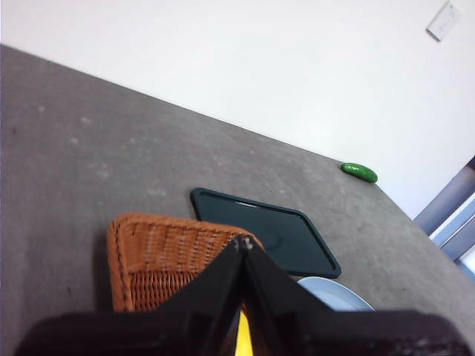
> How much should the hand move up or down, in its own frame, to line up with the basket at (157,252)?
13.9 centimeters down
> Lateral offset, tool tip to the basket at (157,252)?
9.6 centimeters left
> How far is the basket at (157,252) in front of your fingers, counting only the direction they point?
21.1 centimeters
